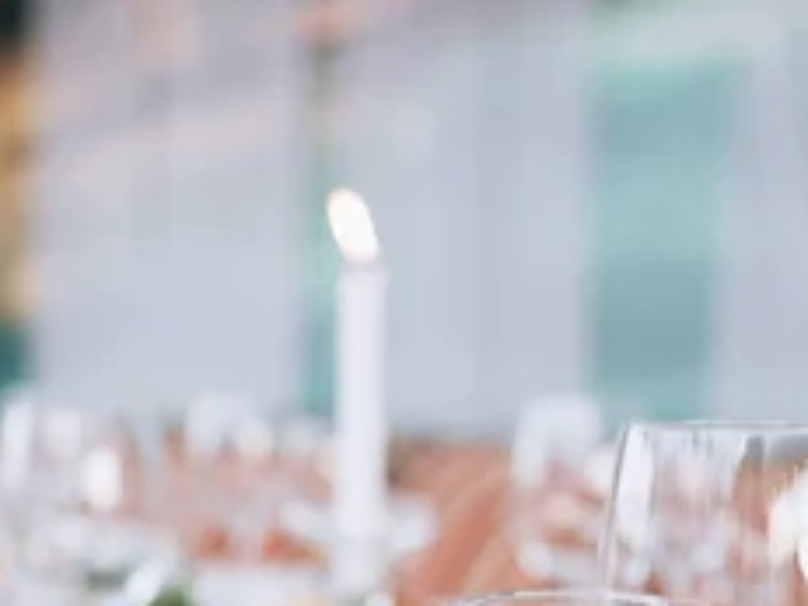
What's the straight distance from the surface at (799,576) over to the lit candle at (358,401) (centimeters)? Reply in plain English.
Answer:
Straight line: 37.5 centimeters.
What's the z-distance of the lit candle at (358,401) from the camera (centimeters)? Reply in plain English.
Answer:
Approximately 93.8 centimeters.
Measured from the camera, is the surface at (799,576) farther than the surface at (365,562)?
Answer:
No.
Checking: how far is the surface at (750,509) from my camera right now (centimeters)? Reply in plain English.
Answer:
Around 59.5 centimeters.
